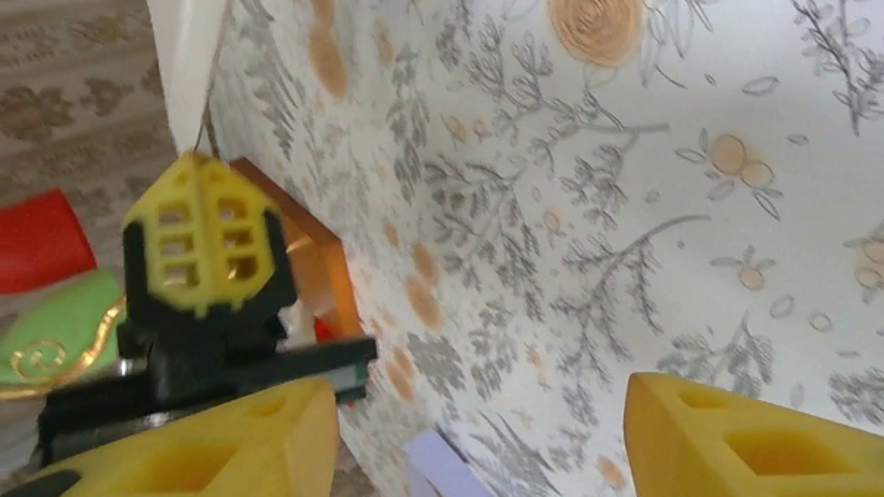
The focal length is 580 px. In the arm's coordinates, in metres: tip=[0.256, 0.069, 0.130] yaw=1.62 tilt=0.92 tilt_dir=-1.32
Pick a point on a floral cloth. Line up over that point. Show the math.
Floral cloth: pixel (599, 90)
Where the gripper would land: (823, 161)
Gap right in the image ~ -0.075 m
Gap up in the image ~ -0.005 m (measured in the arm's xy plane; from this camera angle, the point appears above the landing spot)
Image right, in the arm's axes = (cos(yaw), sin(yaw)) = (cos(1.62), sin(1.62)) = (-0.049, 0.999)
Image up, in the arm's axes = (-sin(yaw), cos(yaw)) = (-0.999, -0.049)
Move = gap right * image right + gap up * image up = -0.075 * (-0.049, 0.999) + (-0.005) * (-0.999, -0.049) = (0.009, -0.075) m
Goal = tip + move = (0.256, 0.069) + (0.009, -0.075) = (0.265, -0.006) m
Length of the move = sqrt(0.009**2 + (-0.075)**2) = 0.076 m
Already lined up (within 0.02 m)? 0.076 >= 0.02, so no
